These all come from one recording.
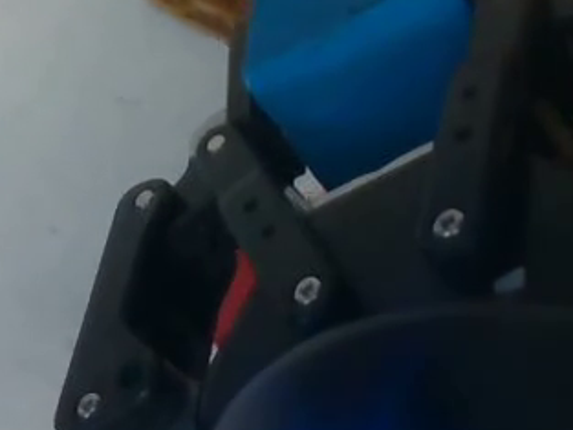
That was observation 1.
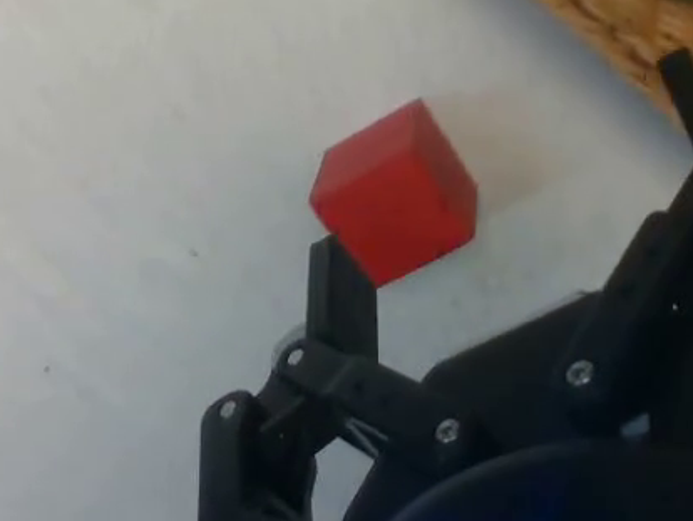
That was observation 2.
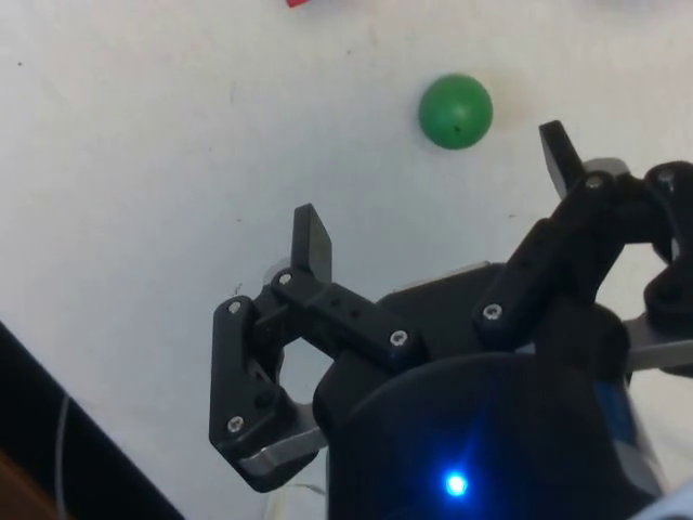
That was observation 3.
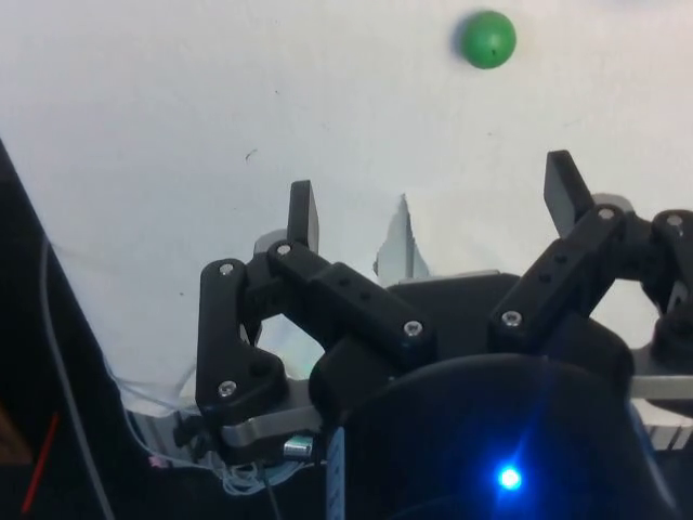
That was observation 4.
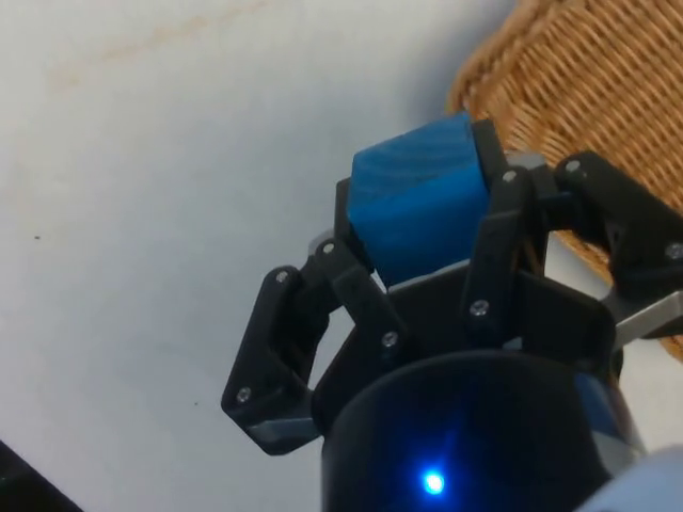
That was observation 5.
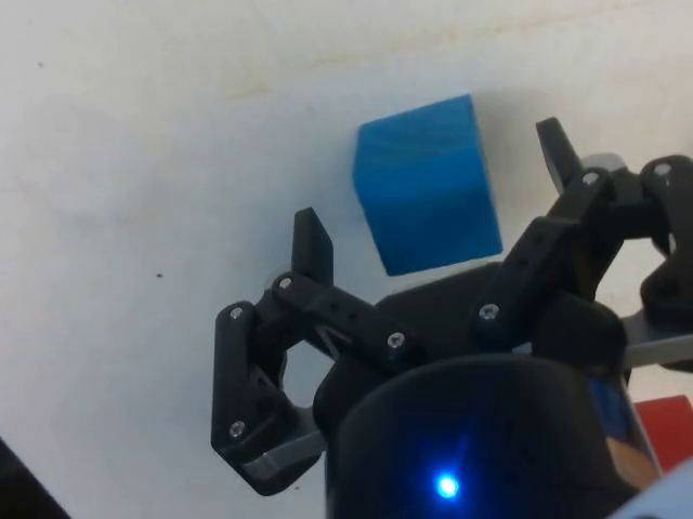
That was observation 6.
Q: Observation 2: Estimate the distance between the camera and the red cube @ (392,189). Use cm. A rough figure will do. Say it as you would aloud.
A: Thirty-nine centimetres.
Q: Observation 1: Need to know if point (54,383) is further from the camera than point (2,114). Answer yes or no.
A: Yes.
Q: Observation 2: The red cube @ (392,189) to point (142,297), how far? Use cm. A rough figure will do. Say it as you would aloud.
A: Sixteen centimetres.
